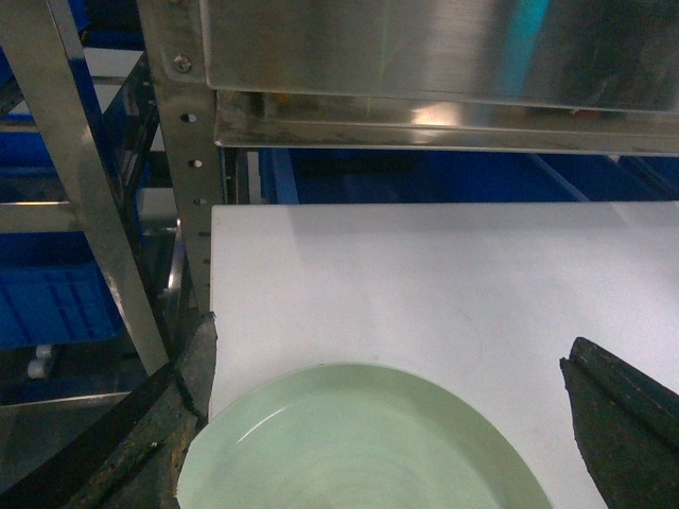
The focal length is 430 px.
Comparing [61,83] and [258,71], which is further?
[61,83]

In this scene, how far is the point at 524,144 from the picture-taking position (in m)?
0.332

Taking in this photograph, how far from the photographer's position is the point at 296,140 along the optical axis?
300 mm

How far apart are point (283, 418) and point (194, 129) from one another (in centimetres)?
25.9

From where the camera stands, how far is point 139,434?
71 mm

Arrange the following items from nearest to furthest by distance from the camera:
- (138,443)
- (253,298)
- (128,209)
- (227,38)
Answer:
(138,443)
(227,38)
(253,298)
(128,209)

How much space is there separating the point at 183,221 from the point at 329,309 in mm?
243

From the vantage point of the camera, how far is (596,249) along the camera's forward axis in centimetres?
37.1

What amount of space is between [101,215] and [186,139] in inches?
4.52

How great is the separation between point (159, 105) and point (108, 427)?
1.092 ft

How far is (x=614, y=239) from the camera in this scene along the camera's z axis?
0.384m

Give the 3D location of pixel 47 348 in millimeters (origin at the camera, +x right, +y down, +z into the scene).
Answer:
(-507, 141, 709)

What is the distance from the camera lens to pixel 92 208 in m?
0.389

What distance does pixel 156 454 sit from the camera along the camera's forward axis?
0.076 metres

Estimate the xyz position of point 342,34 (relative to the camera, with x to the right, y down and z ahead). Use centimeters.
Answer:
(-0.3, -11.0, 20.1)

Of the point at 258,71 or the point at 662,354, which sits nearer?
the point at 258,71

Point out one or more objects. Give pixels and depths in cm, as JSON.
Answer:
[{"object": "blue bin", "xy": [53, 303], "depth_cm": 65.3}, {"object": "steel rack post", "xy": [80, 200], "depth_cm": 37.9}]

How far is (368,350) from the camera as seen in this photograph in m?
0.269
